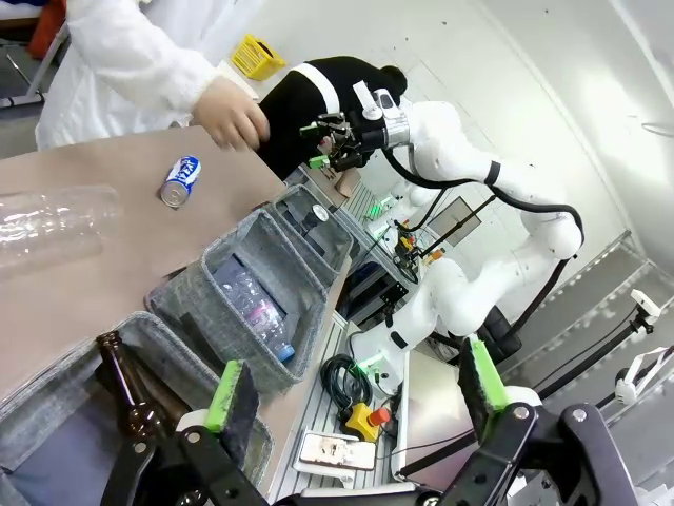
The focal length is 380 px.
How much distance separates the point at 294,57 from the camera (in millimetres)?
2960

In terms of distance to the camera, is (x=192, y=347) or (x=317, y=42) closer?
(x=192, y=347)

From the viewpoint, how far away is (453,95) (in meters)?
2.894

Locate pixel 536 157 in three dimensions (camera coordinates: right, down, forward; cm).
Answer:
(175.4, -88.8, 296.7)

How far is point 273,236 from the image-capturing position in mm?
711

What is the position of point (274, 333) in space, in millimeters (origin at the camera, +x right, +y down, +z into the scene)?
(-109, 131, 652)

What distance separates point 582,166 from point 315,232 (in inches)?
118.68

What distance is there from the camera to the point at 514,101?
110.25 inches

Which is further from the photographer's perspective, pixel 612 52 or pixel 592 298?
pixel 592 298

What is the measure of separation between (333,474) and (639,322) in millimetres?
646

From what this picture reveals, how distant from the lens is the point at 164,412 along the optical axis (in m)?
0.343

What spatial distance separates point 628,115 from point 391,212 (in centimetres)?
188.3

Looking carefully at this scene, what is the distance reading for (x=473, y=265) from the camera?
3514 millimetres

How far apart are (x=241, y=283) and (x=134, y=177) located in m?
0.281

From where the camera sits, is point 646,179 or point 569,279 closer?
point 646,179

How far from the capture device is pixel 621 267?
9.861 feet

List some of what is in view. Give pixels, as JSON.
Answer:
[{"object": "clear bottle", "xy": [48, 227]}]

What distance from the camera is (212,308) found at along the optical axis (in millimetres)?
455
